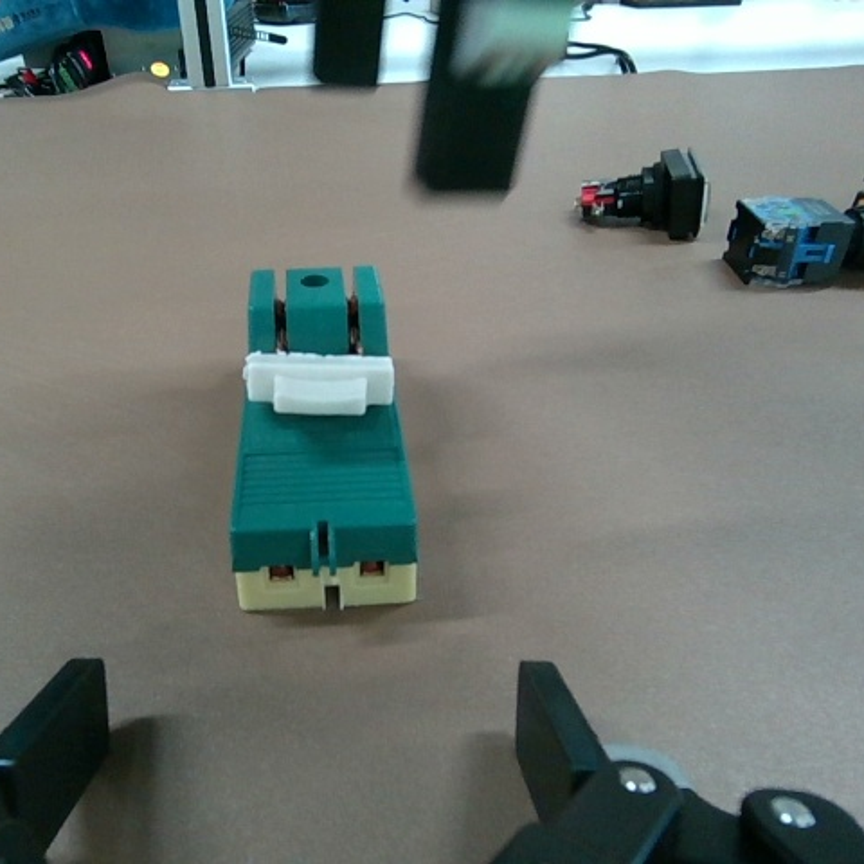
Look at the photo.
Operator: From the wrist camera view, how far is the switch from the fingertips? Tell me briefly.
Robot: About 2.1 in straight-line.
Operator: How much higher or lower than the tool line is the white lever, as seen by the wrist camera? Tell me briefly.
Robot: 3.0 in up in the wrist view.
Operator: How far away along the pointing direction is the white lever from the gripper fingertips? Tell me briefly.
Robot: About 0.7 in along the axis.
